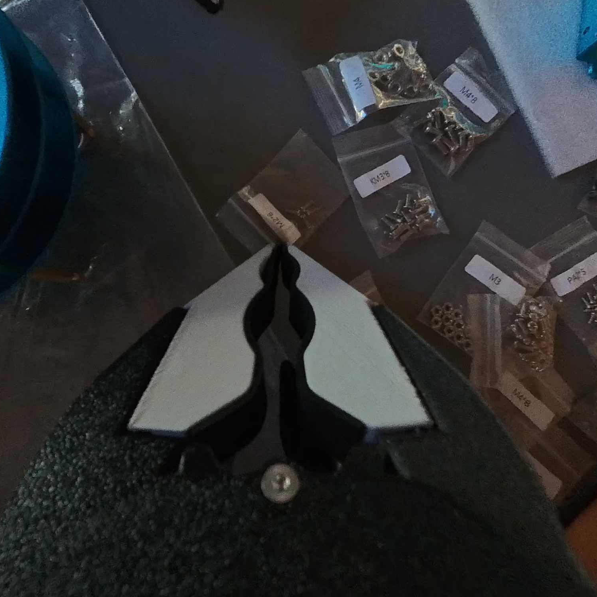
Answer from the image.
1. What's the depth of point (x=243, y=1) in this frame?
Around 0.152 meters
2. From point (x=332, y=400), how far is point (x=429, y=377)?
Around 0.024 meters
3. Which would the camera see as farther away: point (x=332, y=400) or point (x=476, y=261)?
Point (x=476, y=261)
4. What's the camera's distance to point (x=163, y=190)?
Around 0.151 meters
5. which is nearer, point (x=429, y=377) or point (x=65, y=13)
Point (x=429, y=377)
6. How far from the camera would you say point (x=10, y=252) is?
Around 0.095 meters
